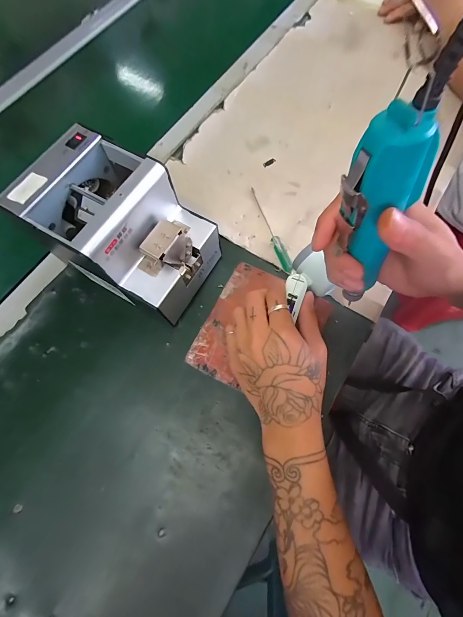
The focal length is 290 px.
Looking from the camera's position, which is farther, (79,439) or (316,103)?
(316,103)

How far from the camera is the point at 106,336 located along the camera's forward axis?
40.6cm

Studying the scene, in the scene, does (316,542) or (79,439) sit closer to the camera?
(316,542)

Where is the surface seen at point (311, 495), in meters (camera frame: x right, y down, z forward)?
(0.069, 0.160, 0.253)

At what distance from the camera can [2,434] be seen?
0.37 meters

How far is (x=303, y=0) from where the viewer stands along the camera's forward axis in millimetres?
611

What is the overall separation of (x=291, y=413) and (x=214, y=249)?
0.23 metres

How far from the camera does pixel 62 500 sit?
34.6 cm

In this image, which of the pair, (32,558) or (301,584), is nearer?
(301,584)

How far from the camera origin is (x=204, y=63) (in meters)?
1.68

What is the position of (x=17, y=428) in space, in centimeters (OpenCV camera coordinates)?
(-25.6, 14.3, 37.2)

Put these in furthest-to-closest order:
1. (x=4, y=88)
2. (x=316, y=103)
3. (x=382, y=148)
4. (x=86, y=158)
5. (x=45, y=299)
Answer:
1. (x=4, y=88)
2. (x=316, y=103)
3. (x=45, y=299)
4. (x=86, y=158)
5. (x=382, y=148)

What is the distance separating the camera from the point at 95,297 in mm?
420

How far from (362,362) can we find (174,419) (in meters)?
0.32

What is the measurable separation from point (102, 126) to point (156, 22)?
0.61 metres

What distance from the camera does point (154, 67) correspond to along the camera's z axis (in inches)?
62.90

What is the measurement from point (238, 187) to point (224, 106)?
0.587 feet

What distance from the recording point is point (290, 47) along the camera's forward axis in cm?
55.9

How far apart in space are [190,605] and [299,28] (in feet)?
3.08

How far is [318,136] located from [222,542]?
0.59 meters

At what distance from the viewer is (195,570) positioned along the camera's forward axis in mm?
319

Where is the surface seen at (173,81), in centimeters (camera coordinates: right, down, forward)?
(-33.5, -132.8, 168.2)

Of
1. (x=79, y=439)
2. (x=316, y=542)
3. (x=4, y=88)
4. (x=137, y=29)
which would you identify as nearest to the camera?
(x=316, y=542)
